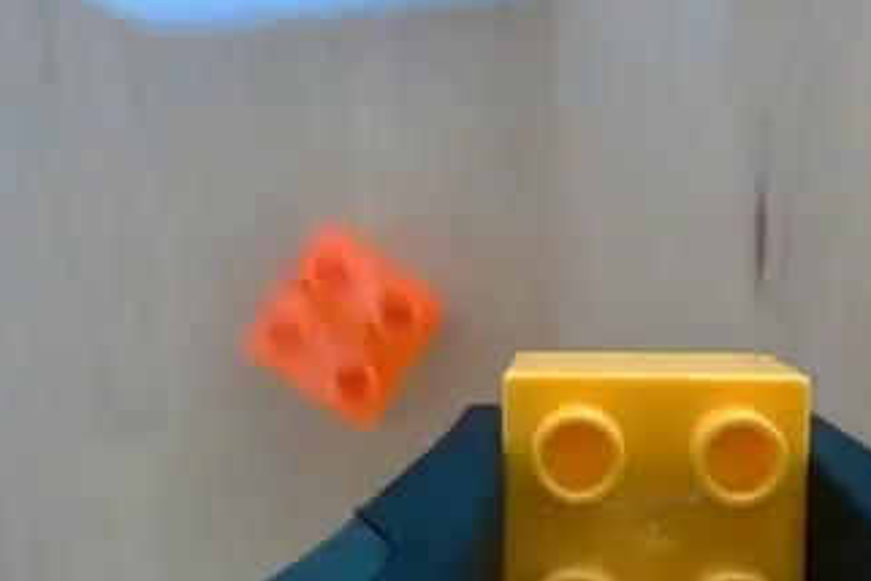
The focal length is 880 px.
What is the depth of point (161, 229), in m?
0.20
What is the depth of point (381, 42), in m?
0.21
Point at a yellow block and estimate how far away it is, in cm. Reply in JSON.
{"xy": [657, 441], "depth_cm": 9.1}
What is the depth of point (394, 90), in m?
0.21
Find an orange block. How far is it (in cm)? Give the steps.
Position in the image: (345, 327)
Opposite edges: (280, 282), (409, 368)
Apparent span = √((409 - 280)² + (368 - 282)²) = 155 px
Actual span ≈ 3.2 cm
Distance from the camera = focal length × actual span / apparent span = 880 × 3.2 / 155 = 18.2 cm
